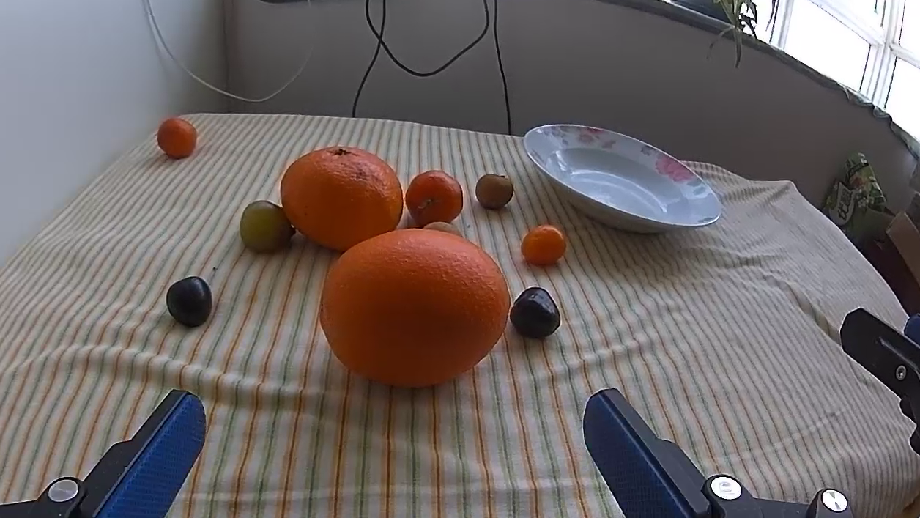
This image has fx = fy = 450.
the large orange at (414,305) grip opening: 71 millimeters
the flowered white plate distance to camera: 367 millimeters
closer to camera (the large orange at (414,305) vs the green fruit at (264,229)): the large orange
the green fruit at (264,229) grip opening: 32 millimeters
